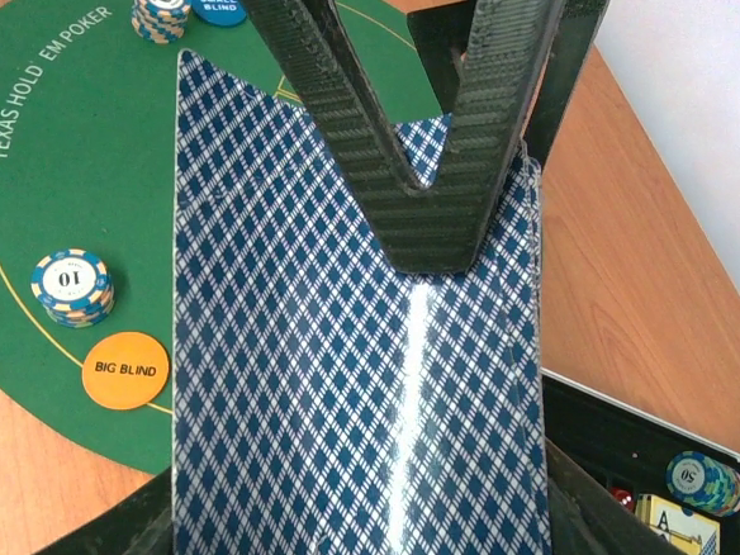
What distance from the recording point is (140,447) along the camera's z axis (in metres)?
0.297

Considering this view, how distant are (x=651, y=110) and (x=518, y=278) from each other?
62.6 centimetres

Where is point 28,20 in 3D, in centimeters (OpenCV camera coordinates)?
(-26.4, -19.9, 38.6)

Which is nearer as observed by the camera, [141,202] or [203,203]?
[203,203]

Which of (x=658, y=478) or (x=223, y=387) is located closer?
(x=223, y=387)

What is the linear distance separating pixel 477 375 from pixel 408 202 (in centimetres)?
3.0

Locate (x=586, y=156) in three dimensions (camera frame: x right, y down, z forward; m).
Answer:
(0.233, -0.131, 0.529)

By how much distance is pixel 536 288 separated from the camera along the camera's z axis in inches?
3.13

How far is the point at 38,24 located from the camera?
0.387 m

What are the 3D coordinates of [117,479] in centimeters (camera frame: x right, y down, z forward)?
(-14.8, 11.8, 28.9)

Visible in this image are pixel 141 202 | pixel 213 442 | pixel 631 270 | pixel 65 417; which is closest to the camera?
pixel 213 442

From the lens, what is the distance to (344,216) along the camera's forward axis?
0.278 feet

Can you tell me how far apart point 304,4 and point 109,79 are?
38.2 cm

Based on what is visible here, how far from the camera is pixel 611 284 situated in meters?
0.468

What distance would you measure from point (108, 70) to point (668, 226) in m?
0.556

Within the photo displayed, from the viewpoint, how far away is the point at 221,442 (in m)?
0.066

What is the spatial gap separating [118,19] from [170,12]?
5.4 cm

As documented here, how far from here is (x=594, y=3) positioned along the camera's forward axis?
5.77 inches

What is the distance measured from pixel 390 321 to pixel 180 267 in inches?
1.27

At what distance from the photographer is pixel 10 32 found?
378mm

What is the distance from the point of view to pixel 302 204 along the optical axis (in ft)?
0.273

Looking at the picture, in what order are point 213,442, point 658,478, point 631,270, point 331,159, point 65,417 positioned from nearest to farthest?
point 213,442 < point 331,159 < point 65,417 < point 658,478 < point 631,270

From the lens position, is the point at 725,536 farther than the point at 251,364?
Yes
